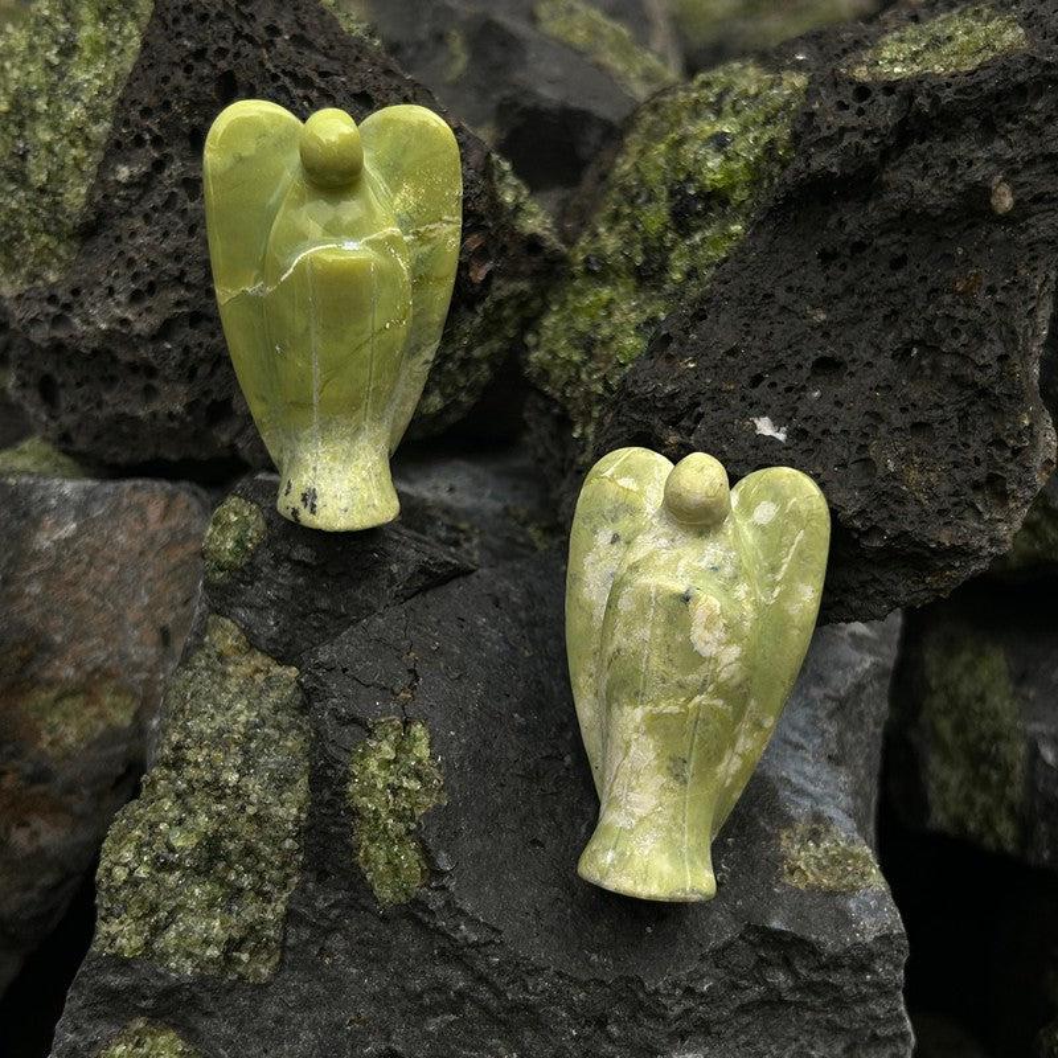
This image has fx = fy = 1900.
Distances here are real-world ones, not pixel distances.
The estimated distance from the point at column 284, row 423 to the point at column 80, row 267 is 6.7 cm.
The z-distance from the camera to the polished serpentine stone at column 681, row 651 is 30.6 cm.
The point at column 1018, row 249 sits 33.1 cm from the camera.
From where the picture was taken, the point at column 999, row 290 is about 32.9 cm away.
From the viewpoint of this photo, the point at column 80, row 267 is 36.9 cm away.
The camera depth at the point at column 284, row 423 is 33.1 cm.
